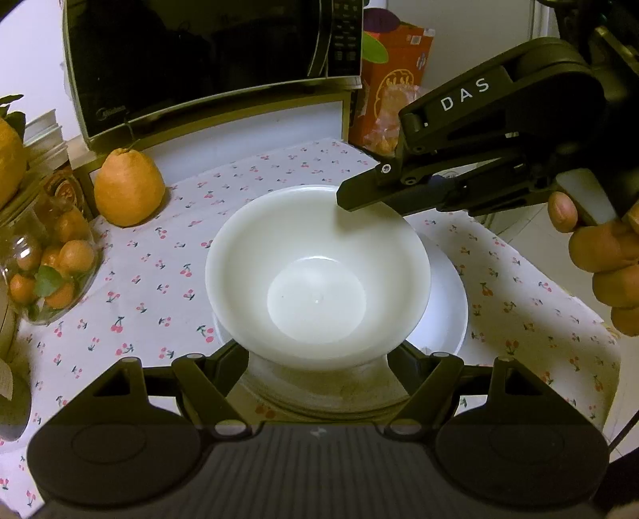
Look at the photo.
Judging by eye, the spot at pixel (198,179) is 0.403 meters from the camera.
Looking at the spot at pixel (307,330) and the spot at pixel (209,127), the camera sits closer to the spot at pixel (307,330).
The spot at pixel (542,250) is at a depth of 0.800 meters.
Of the spot at pixel (326,34) and the spot at pixel (86,221), the one sitting further away is the spot at pixel (326,34).
